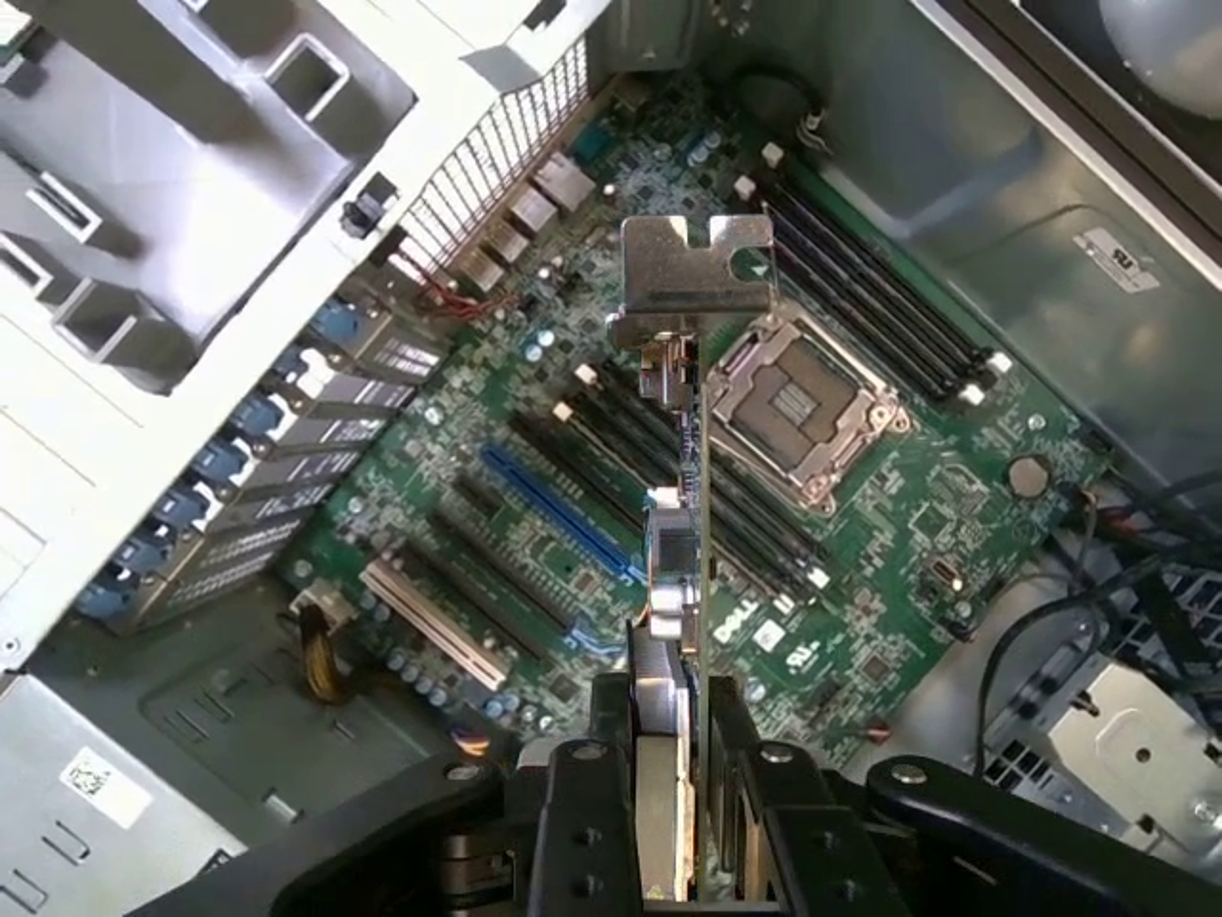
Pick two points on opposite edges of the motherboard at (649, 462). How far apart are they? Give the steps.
Physical size ≈ 28.6 cm
Edge pixels: (477, 316), (914, 687)
Size in the image = √((914 - 477)² + (687 - 316)²) = 573 px
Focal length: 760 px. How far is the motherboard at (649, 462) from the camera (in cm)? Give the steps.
Distance = focal length × physical size / size in the image = 760 × 28.6 / 573 = 37.9 cm
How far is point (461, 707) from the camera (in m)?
0.37
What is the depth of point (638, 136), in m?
0.36
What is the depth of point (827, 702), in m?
0.38
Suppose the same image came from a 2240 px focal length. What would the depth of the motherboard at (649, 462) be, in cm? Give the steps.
Distance = focal length × physical size / size in the image = 2240 × 28.6 / 573 = 111.8 cm
